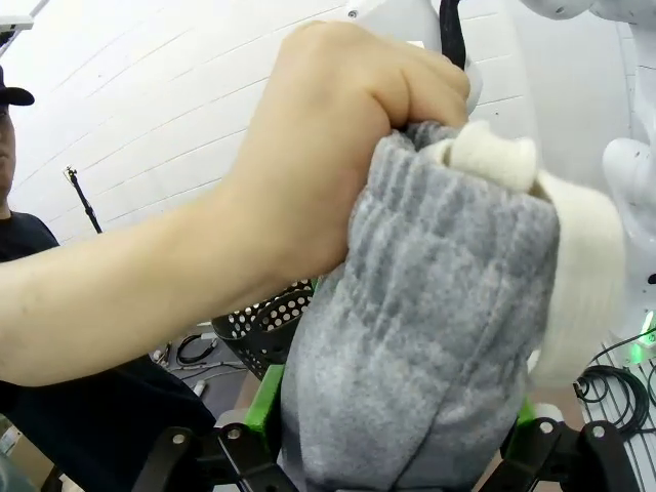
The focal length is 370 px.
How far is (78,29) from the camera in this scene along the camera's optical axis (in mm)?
1449

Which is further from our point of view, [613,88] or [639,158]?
[613,88]

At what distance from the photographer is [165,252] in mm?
143

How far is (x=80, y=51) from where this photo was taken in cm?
152.3

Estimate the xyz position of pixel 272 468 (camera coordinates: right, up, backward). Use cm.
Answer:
(-1.4, -5.6, -8.3)

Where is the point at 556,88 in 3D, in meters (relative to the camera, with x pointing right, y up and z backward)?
(1.050, 0.746, -1.353)

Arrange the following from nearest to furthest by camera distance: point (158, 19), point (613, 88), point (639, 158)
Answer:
point (639, 158) → point (613, 88) → point (158, 19)

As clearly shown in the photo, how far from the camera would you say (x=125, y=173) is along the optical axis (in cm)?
189.3

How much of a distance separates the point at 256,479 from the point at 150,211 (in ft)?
7.192

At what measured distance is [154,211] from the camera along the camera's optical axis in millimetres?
1993

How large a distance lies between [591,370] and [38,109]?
2.840 metres

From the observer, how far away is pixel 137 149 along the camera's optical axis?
5.938ft

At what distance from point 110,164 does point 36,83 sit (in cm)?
80.1

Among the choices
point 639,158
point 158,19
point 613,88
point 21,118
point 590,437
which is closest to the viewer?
point 590,437

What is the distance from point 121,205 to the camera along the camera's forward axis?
2.003 meters

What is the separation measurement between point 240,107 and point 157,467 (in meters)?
1.790

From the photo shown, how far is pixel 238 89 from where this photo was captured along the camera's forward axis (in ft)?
5.318

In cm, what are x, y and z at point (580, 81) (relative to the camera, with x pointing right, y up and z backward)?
(115.3, 77.3, -127.5)

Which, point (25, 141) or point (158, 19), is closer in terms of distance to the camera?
point (158, 19)

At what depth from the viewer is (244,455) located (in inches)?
3.45

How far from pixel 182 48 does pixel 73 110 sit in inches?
32.44

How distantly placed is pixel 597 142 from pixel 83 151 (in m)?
2.808

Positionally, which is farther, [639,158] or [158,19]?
[158,19]
